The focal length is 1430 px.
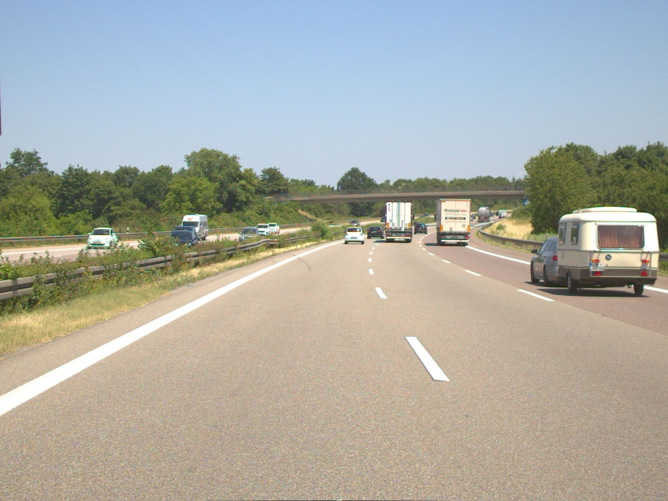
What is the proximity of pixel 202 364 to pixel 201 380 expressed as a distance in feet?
5.83

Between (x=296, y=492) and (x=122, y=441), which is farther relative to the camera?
(x=122, y=441)

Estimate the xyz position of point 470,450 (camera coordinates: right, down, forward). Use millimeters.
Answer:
(947, 1381, 9943)

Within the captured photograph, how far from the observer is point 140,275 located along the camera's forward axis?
35555 millimetres

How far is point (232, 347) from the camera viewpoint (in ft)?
60.2

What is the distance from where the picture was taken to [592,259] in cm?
3465

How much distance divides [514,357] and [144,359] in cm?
449

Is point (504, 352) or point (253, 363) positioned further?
point (504, 352)

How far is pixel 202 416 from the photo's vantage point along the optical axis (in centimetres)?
1167

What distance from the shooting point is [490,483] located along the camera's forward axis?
8.72m

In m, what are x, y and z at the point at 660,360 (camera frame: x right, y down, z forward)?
(3.97, 1.32, 17.40)

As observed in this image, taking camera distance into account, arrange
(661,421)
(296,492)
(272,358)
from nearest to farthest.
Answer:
(296,492), (661,421), (272,358)

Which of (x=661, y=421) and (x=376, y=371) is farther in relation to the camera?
(x=376, y=371)

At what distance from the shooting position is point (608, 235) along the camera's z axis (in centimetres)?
3331

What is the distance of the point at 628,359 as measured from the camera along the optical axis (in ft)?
57.3

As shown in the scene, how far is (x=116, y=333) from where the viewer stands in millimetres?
20745

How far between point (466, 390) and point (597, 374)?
240cm

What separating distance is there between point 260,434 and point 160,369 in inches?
194

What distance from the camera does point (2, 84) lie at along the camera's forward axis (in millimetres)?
66901

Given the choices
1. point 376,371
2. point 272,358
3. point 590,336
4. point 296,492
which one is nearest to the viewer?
point 296,492

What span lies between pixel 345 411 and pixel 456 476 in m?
3.35

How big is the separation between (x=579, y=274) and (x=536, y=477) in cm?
3042

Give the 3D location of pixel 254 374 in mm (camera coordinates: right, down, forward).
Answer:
(-836, 1295, 15045)
